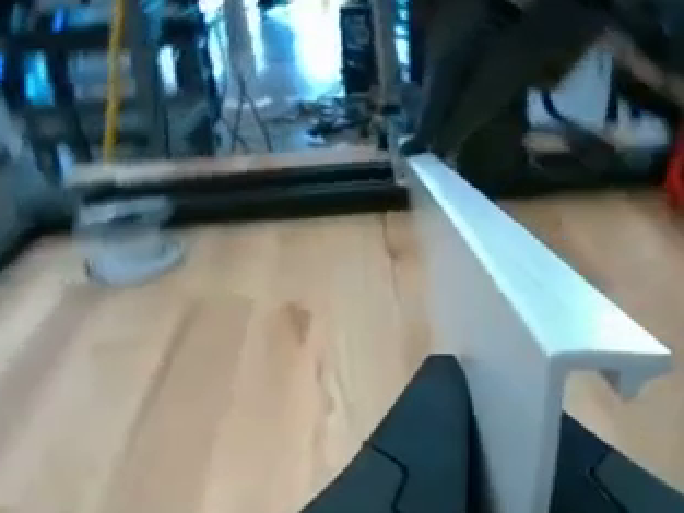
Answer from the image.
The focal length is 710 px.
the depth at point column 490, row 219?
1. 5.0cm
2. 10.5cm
2.
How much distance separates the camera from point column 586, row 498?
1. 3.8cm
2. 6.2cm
2.
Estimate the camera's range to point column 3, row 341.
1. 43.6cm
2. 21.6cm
1.
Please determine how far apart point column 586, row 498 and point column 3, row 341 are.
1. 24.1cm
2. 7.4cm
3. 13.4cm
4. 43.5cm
4.
